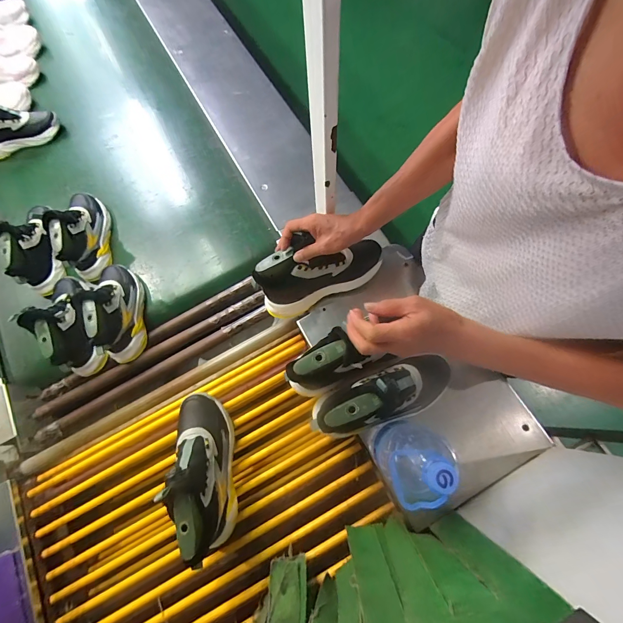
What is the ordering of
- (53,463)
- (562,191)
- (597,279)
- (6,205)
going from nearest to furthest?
1. (562,191)
2. (597,279)
3. (53,463)
4. (6,205)

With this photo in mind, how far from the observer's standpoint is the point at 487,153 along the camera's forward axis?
302mm

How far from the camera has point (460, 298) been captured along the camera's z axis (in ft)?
1.603

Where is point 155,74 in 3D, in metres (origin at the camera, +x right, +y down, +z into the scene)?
(-0.514, -0.783, 1.047)

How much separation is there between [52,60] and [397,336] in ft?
4.777

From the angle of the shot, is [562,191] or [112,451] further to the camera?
[112,451]

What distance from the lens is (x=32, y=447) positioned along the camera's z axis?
68.9 cm

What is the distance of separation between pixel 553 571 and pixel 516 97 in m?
0.454

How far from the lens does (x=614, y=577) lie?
0.943 ft

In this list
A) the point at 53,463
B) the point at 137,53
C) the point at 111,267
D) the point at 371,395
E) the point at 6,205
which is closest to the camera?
the point at 371,395

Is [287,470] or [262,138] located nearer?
[287,470]

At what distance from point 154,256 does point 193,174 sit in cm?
27.2

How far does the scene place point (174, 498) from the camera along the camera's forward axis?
0.484 meters

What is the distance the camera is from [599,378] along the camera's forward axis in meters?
0.345

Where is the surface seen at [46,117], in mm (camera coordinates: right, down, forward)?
(-770, -565, 922)

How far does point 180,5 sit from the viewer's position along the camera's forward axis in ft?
3.544

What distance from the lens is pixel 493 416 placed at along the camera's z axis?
0.604m

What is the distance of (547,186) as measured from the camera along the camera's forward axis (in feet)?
0.800

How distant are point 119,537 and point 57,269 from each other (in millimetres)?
659

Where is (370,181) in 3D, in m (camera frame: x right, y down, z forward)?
(0.464, -1.023, 2.499)

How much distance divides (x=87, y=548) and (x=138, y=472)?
150 mm

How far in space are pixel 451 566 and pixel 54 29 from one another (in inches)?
71.92

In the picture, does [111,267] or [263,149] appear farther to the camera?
[263,149]
